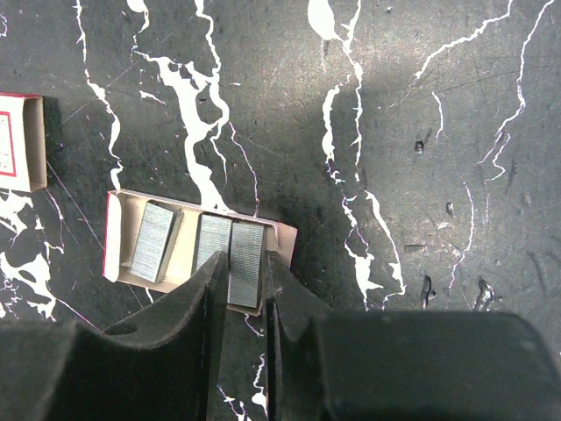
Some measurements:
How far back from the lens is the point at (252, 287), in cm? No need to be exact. 15
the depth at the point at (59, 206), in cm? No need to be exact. 17
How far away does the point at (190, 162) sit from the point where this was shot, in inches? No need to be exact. 6
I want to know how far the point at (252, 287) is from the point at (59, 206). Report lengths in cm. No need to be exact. 10
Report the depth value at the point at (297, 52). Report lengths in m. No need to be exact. 0.14
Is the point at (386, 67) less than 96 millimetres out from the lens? No
